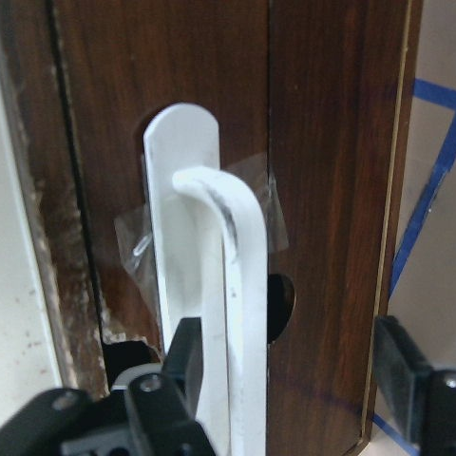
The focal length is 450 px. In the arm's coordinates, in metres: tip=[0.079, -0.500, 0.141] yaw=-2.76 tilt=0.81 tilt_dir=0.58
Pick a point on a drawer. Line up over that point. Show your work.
Drawer: pixel (325, 143)
Spot straight below the gripper: (287, 334)
Gap right in the picture ≈ -0.037 m, ignoring height (the point only appears right of the landing spot because of the viewpoint)
Gap up in the picture ≈ 0.057 m
Picture right, in the arm's axes = (cos(yaw), sin(yaw)) = (cos(-2.76), sin(-2.76)) = (-0.928, -0.372)
Picture up, in the arm's axes = (-sin(yaw), cos(yaw)) = (0.372, -0.928)
Move = gap right · picture right + gap up · picture up = -0.037 · (-0.928, -0.372) + 0.057 · (0.372, -0.928) = (0.056, -0.039) m
Goal = tip + move = (0.079, -0.500) + (0.056, -0.039) = (0.135, -0.539) m
Length of the move = √(0.056² + (-0.039)²) = 0.068 m
Lined up to begin with (within 0.02 m)? 0.068 ≥ 0.02, so no
